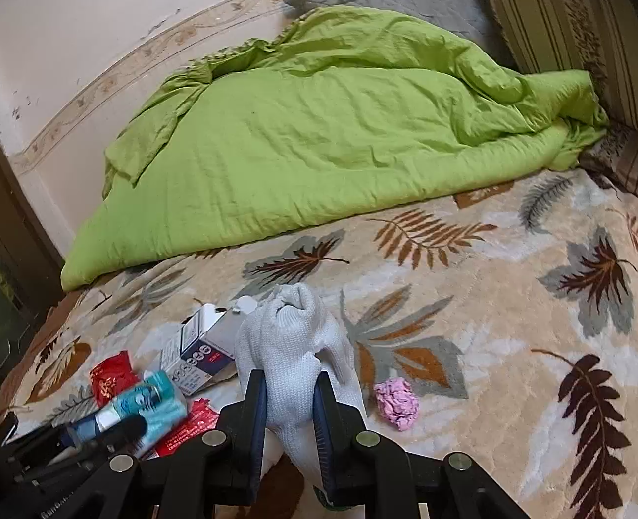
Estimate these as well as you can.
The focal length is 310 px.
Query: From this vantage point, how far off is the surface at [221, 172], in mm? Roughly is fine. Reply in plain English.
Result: Depth: 504mm.
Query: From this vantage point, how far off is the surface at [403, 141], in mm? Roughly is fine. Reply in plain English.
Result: Depth: 499mm.
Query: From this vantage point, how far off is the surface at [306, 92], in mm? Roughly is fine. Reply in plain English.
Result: Depth: 558mm.
